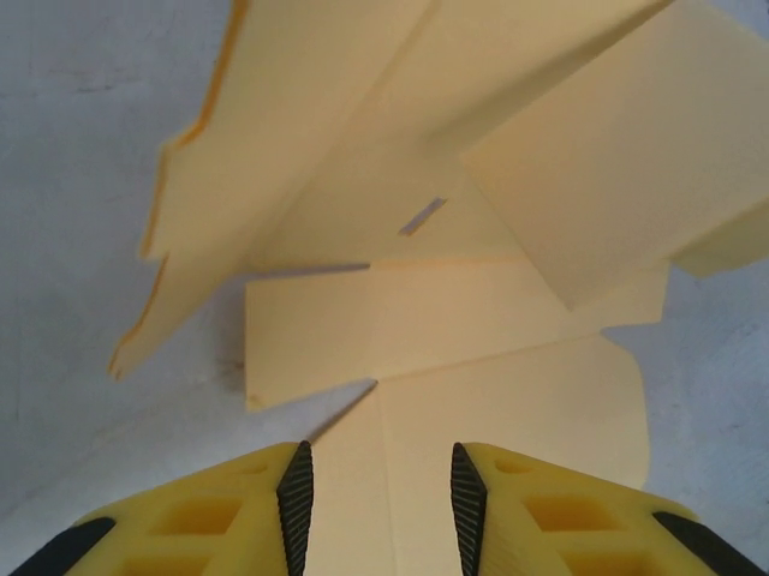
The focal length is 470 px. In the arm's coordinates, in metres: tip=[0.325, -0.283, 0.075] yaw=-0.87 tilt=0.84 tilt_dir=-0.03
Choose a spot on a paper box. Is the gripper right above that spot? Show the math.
Paper box: pixel (458, 312)
Where the gripper would land: (267, 432)
Gap right in the image ≈ 0.076 m
Gap up in the image ≈ 0.039 m
Image right, in the arm's axes = (cos(yaw), sin(yaw)) = (cos(-0.87), sin(-0.87)) = (0.645, -0.764)
Image up, in the arm's axes = (-sin(yaw), cos(yaw)) = (0.764, 0.645)
Move = gap right × image right + gap up × image up = 0.076 × (0.645, -0.764) + 0.039 × (0.764, 0.645) = (0.079, -0.033) m
Target = tip + move = (0.325, -0.283) + (0.079, -0.033) = (0.404, -0.316) m
Distance to move = √(0.079² + (-0.033)²) = 0.086 m
Lined up (within 0.02 m)? 0.086 ≥ 0.02, so no
